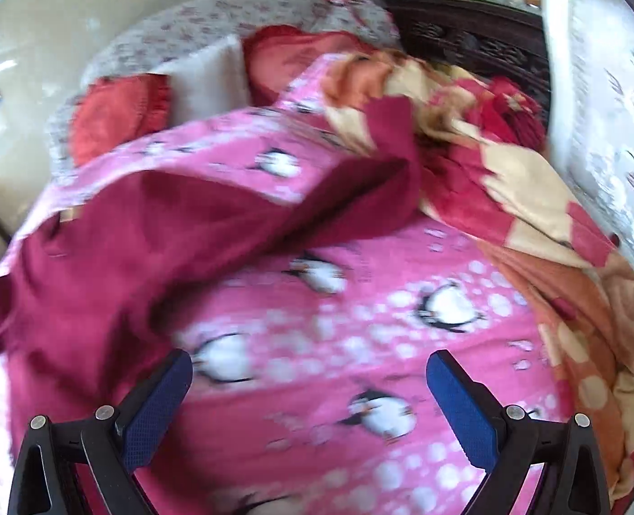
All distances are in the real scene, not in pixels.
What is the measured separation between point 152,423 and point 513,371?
8.66 inches

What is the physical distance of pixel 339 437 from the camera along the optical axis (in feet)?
0.51

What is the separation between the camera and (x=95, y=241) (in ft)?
0.80

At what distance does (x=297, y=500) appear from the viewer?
126mm

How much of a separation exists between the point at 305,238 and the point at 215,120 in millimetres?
267

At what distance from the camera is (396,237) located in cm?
25.2

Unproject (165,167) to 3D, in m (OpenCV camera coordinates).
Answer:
(-0.177, -0.109, 0.284)

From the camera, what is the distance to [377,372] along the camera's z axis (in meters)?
0.18

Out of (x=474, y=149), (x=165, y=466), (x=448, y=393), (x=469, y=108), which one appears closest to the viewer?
(x=448, y=393)

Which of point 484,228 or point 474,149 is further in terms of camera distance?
point 474,149

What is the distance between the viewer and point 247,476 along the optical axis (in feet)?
0.44

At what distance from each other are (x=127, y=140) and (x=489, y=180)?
0.78m

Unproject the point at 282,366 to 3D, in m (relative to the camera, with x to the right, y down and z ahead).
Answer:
(-0.024, 0.078, 0.188)

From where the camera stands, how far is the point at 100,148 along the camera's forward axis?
0.56 meters

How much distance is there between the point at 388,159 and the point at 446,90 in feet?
0.63

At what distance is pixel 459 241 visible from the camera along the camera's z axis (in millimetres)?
236

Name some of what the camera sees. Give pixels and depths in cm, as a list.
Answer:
- sweater (131, 242): 23.3 cm

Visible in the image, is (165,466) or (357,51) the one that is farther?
(357,51)
